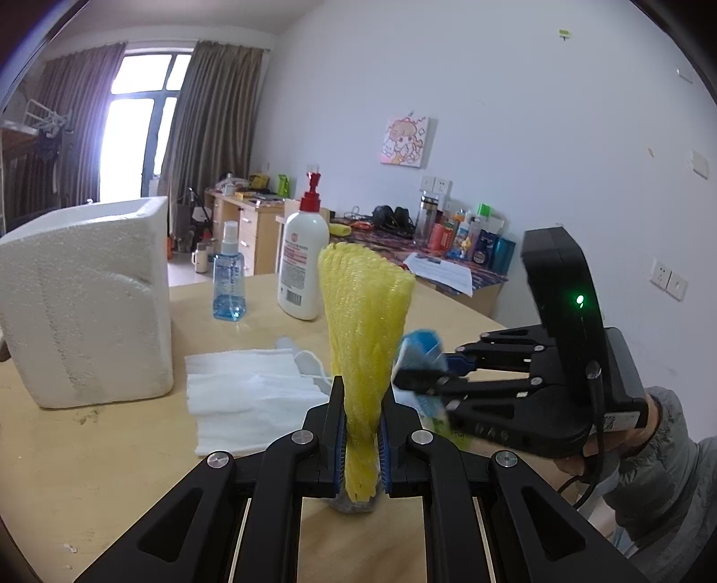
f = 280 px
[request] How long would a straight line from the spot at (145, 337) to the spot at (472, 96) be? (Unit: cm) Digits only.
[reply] 148.0
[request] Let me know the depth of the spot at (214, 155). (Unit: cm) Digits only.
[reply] 262.4
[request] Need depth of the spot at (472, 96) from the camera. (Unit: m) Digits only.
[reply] 0.938
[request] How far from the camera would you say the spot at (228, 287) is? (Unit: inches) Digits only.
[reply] 12.8
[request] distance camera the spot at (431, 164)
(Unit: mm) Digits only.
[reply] 1212
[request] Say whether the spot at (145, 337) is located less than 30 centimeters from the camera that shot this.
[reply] Yes
